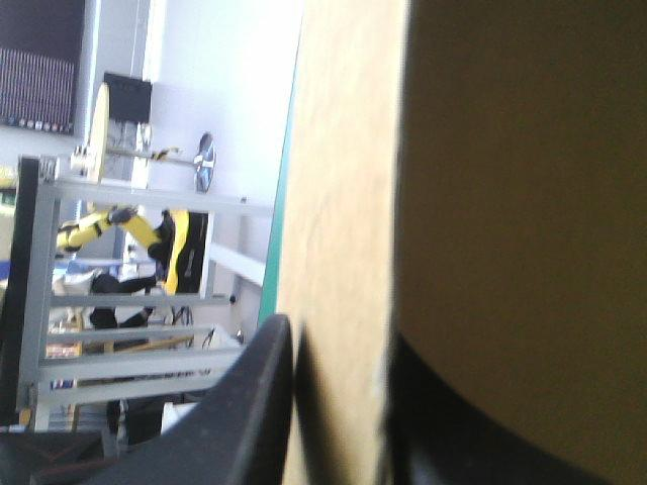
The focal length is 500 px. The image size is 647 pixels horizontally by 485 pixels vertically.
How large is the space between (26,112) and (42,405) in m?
4.056

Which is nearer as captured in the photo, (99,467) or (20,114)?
(99,467)

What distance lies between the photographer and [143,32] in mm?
5586

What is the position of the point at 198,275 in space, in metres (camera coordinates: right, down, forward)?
(-0.867, 0.414, 3.589)

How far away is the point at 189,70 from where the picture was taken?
4.558m

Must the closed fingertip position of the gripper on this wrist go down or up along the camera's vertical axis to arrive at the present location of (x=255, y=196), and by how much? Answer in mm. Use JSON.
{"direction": "up", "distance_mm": 163}

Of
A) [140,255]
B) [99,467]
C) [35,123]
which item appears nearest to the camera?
[99,467]

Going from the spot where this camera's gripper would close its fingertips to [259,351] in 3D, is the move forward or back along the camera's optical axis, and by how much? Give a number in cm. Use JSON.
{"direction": "back", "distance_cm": 2.4}

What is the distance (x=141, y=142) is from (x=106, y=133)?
2073mm

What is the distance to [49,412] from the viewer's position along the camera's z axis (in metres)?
1.906

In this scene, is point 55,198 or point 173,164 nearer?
point 55,198

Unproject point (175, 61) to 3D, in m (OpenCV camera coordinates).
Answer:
(-1.444, -1.572, 5.035)

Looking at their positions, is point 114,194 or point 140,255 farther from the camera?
point 140,255

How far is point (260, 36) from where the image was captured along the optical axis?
3.197 meters

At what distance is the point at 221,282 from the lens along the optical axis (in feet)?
11.463

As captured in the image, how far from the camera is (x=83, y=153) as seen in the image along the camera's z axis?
367.0 centimetres

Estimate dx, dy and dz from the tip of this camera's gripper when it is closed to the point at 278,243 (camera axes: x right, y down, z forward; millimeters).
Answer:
(-50, -2, 468)

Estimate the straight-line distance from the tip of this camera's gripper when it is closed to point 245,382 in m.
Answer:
0.038

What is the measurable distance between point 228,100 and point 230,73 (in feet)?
0.646

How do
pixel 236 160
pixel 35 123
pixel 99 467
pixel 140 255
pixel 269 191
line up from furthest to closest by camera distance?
pixel 35 123 > pixel 140 255 > pixel 236 160 > pixel 269 191 > pixel 99 467

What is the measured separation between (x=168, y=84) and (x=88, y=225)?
2179 millimetres

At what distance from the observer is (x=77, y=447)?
168.3cm

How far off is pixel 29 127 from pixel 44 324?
4.051 m

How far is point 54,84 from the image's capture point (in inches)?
200.99

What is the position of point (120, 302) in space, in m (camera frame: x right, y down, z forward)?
(-1.247, 0.534, 3.156)

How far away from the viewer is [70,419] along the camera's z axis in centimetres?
210.1

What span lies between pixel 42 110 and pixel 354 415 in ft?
19.129
